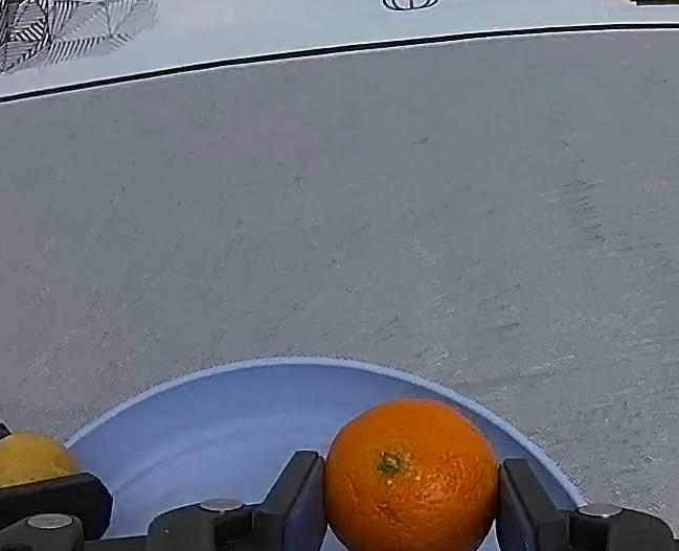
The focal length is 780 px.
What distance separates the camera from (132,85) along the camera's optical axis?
414mm

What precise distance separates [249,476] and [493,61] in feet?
0.793

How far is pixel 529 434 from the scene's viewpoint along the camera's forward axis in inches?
9.87

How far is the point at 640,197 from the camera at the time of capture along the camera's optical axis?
12.20 inches

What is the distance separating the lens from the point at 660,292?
10.97 inches

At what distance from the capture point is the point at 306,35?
418mm

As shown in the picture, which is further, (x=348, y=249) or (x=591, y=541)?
(x=348, y=249)

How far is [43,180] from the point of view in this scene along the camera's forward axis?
1.230ft

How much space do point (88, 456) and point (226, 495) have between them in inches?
1.87

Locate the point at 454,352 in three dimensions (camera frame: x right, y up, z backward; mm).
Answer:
(41, -28, -277)

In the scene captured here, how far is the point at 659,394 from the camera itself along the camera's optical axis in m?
0.251

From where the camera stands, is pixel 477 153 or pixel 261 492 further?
pixel 477 153

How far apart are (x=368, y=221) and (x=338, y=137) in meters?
0.057

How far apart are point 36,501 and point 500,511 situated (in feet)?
0.307

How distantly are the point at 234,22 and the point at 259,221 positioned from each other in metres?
0.160

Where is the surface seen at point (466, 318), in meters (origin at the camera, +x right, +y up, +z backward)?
(0.046, -0.016, -0.286)

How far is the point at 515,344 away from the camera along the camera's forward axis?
275 millimetres

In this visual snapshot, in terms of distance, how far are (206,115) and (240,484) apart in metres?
0.204

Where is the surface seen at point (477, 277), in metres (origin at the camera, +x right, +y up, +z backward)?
(0.052, -0.001, -0.296)

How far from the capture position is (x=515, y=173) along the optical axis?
33.0cm

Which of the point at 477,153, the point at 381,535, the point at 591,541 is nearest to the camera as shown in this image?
the point at 591,541

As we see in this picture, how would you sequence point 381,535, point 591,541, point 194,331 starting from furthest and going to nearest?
point 194,331
point 381,535
point 591,541

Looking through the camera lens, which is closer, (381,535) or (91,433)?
(381,535)
